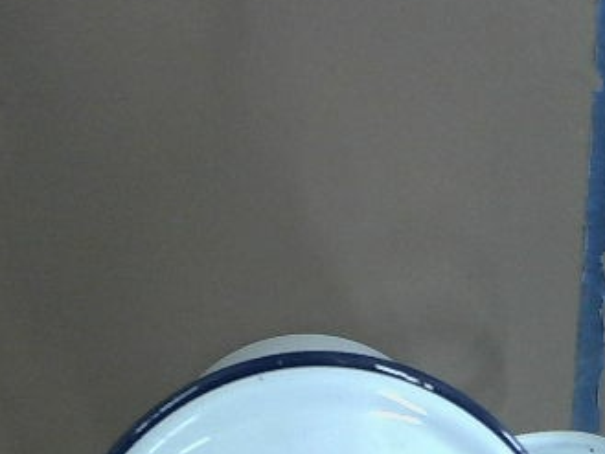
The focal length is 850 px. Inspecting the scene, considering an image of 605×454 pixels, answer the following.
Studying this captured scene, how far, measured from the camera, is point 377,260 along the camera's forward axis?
280mm

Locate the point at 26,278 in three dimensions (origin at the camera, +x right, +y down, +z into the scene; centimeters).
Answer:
(-8.9, 1.7, 27.8)

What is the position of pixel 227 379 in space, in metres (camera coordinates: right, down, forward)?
(-0.016, 0.033, 0.186)

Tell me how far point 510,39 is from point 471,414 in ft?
0.488

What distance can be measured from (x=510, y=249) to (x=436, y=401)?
4.59 inches

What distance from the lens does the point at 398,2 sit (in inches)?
11.05

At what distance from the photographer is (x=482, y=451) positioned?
17.4 cm

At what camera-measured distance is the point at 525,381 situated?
0.919 feet

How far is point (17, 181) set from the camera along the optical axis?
278 mm

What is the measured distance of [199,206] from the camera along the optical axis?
0.279 m

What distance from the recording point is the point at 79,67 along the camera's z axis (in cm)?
27.9

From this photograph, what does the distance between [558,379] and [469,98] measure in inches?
3.81

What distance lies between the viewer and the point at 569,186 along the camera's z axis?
281 mm

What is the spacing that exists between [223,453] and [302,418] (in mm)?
17

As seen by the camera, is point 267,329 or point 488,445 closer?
point 488,445

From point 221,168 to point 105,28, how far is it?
0.060 meters

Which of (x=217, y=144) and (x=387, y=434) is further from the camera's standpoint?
(x=217, y=144)

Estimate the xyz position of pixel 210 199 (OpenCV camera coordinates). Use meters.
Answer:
(-0.030, -0.009, 0.279)

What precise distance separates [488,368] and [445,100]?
89 millimetres

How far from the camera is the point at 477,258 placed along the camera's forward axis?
0.280m

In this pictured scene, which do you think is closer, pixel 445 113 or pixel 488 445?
pixel 488 445
